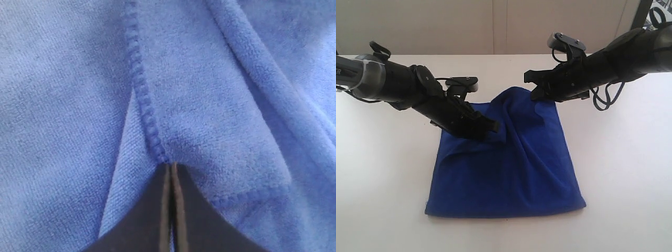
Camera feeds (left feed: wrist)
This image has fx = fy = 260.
<question>Can you tell how far the stitched hem at <140, 90> is from the camera?</question>
<answer>118 mm</answer>
<question>Give me the direct distance from the spot at pixel <149, 54> to the stitched hem at <140, 90>.</question>
<answer>18 mm</answer>
<question>Range to the spot at pixel <161, 127>?</question>
<answer>116 mm</answer>
<question>Need depth of the spot at pixel <83, 102> from the camera.</question>
<answer>118 mm</answer>
<question>What is the distance between the camera and the spot at pixel <29, 153>?</question>
<answer>109 mm</answer>
<question>what is distance between the spot at pixel <140, 128> and the spot at pixel <227, 200></question>
<answer>53 mm</answer>
